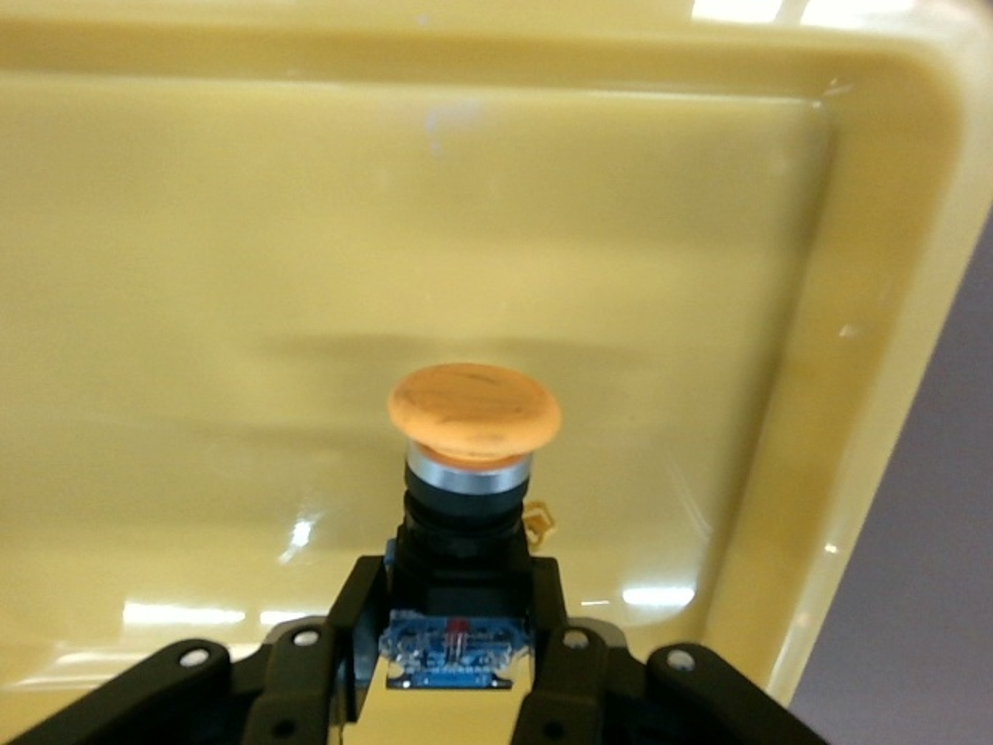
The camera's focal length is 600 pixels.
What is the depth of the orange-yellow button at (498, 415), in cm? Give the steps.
Actual size ≈ 3.8 cm
Edges: (391, 415), (560, 415)
Apparent size = 560 − 391 = 169 px
Depth = focal length × actual size / apparent size = 600 × 3.8 / 169 = 13.5 cm
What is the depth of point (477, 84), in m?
0.142
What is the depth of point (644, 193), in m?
0.160
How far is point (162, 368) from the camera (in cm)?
17.3
